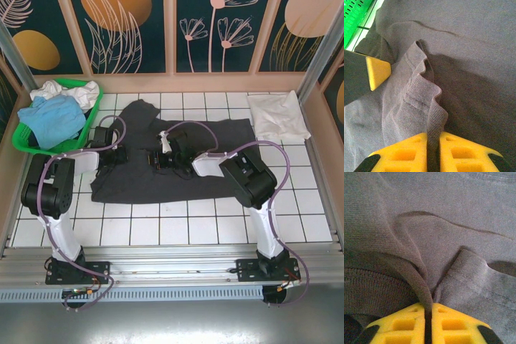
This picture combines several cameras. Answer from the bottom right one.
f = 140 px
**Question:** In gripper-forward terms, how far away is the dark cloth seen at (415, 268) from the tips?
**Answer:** 17 millimetres

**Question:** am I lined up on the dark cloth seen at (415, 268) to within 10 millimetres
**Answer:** nope

